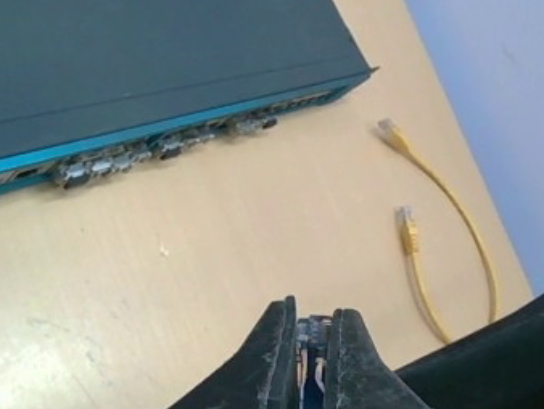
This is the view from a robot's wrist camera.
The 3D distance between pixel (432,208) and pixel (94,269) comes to 0.361m.
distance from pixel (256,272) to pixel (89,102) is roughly 0.148m
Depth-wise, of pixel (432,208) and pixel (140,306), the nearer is pixel (140,306).
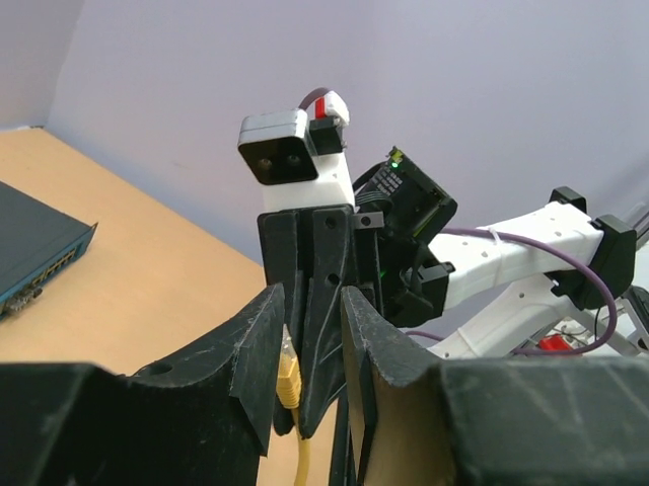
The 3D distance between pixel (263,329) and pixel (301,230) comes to 0.135m.
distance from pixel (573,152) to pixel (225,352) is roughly 0.771m
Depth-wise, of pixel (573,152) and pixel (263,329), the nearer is pixel (263,329).
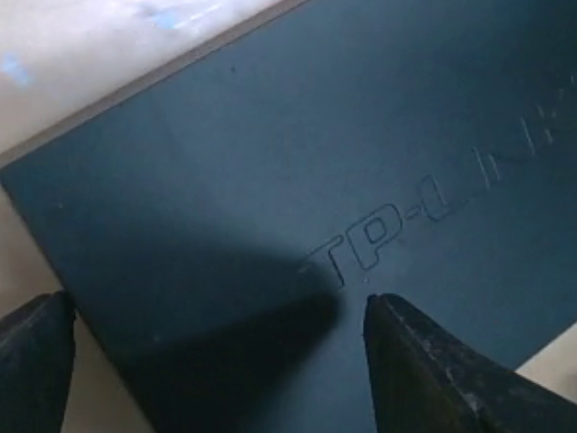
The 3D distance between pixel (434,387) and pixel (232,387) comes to 0.057m.
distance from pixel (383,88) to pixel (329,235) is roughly 0.031m
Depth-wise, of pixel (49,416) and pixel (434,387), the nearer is pixel (434,387).
